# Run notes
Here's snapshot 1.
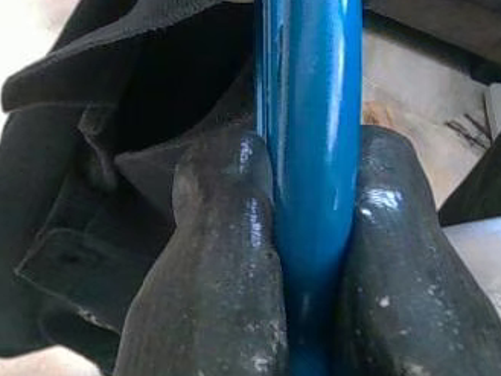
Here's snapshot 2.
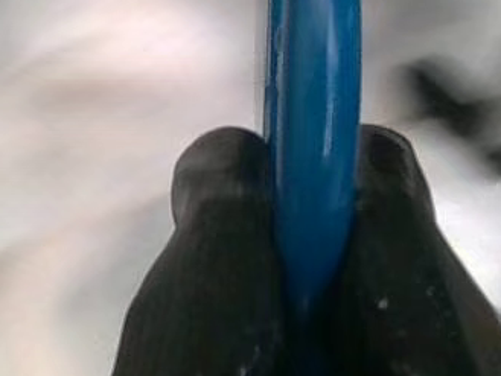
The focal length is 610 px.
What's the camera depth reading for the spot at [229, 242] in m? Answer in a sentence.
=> The camera is 0.064 metres from the spot at [229, 242].
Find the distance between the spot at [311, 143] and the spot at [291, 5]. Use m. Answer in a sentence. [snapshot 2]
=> My estimate is 0.015 metres.
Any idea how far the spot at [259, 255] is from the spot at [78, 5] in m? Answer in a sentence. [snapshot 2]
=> I get 0.732 metres.
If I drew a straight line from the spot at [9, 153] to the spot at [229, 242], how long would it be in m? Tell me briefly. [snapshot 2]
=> Approximately 0.711 metres.
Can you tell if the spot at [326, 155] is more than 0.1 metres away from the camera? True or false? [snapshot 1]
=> false
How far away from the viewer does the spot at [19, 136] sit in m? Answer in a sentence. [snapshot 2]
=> I'd say 0.717 metres.
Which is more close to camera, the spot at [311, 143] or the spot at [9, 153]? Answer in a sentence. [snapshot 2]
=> That's the spot at [311, 143].
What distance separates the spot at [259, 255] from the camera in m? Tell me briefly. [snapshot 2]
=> 0.064 metres, roughly.
